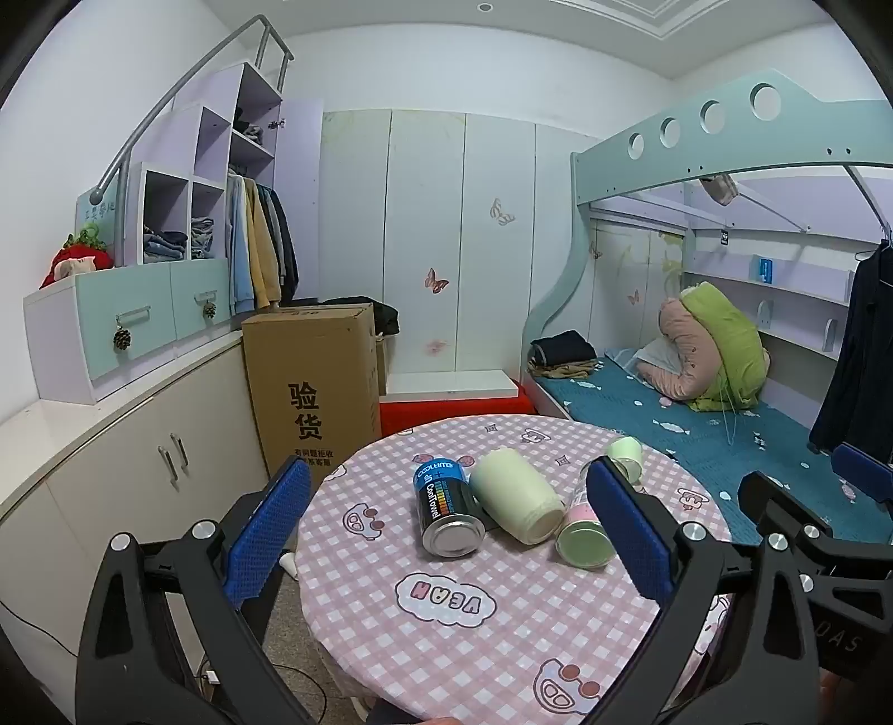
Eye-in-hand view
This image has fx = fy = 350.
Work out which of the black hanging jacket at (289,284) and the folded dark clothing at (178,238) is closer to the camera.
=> The folded dark clothing, by the look of it.
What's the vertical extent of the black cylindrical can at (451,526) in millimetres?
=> It's 65 mm tall.
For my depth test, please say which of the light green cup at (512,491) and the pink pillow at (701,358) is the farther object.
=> Farther: the pink pillow
